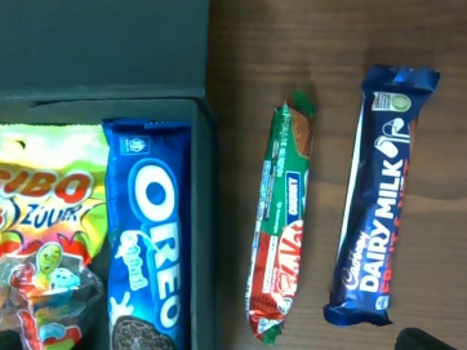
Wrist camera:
Does the green-and-red packet at pixel [283, 186] measure more than 1.2 cm in width? Answer yes or no. Yes.
Moving the Oreo packet at pixel [149, 165] horizontally to reach the green-and-red packet at pixel [283, 186]: right or left? right
